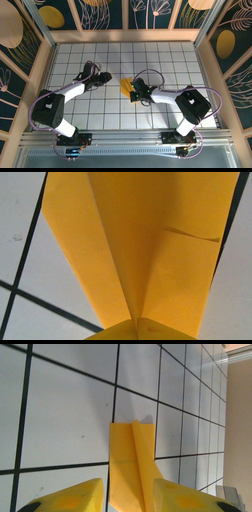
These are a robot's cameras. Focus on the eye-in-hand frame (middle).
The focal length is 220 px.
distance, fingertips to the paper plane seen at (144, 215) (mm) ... 53
